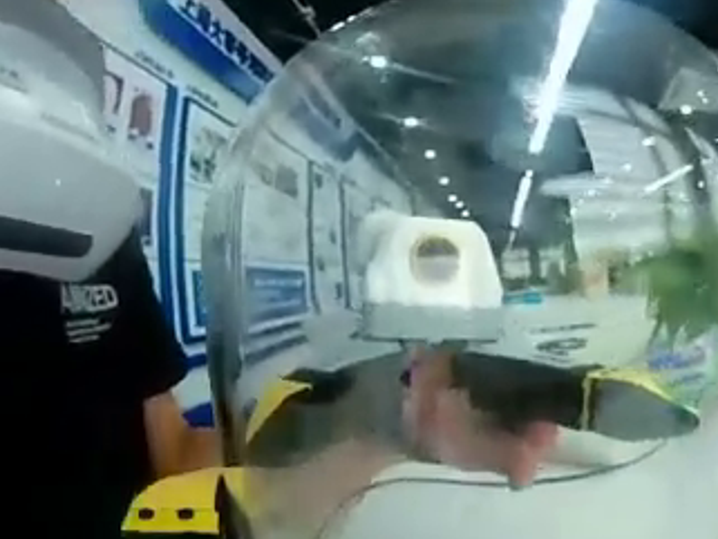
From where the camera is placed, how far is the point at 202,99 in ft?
7.18

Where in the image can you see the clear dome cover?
(508, 370)

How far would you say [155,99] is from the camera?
1825mm

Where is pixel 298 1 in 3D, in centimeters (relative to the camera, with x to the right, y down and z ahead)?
(-54.9, -182.0, 293.8)

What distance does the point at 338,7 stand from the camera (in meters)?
2.98

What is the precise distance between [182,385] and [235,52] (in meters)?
1.78

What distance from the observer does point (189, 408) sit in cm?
198.2

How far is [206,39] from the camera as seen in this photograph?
7.132 feet

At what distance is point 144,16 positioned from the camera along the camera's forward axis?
167.5 centimetres

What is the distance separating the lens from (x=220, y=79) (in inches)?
91.97

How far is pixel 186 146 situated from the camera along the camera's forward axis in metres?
2.07

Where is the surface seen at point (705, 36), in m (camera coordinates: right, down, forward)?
(2.421, -1.769, 2.480)
